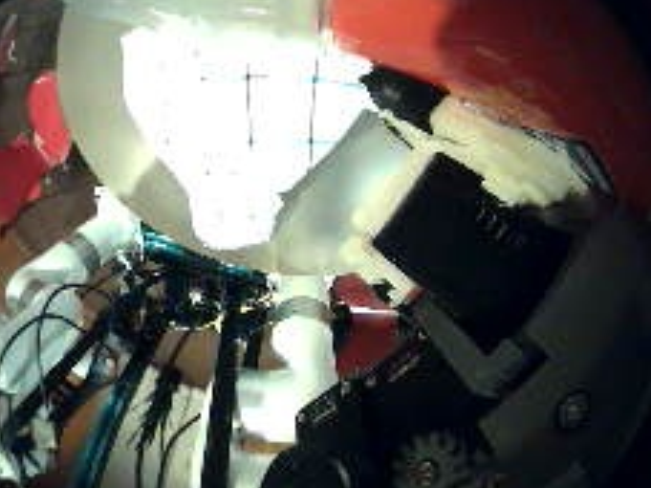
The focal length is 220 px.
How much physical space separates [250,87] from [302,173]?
3.59 inches

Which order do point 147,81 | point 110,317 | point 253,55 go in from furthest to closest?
point 110,317, point 147,81, point 253,55

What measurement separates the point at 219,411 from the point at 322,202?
0.294 meters

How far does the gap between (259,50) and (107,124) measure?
31.1 cm

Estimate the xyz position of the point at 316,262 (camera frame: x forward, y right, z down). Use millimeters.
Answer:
(375, -14, 32)

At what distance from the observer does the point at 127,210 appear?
1.148ft

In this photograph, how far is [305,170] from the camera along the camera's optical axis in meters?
0.200

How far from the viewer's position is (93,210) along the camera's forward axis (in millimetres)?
955

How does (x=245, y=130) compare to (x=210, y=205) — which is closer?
(x=245, y=130)

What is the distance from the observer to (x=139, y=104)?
0.663 ft

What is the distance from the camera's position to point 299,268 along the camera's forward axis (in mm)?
380

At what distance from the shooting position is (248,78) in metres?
0.142

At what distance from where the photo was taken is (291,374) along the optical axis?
250 millimetres

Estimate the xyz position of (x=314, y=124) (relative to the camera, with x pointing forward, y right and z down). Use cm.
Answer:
(17.6, -0.7, -10.4)

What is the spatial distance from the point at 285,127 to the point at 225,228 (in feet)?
0.532

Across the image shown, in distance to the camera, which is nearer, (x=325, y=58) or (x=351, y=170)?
(x=325, y=58)

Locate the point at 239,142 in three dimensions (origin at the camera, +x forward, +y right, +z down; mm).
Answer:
(178, -77, -95)

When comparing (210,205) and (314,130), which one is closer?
(314,130)

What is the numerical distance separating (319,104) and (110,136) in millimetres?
352

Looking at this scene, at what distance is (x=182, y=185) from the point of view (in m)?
0.280

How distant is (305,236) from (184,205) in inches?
8.05

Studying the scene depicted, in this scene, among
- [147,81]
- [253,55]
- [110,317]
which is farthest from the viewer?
[110,317]

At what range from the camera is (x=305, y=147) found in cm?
18.7
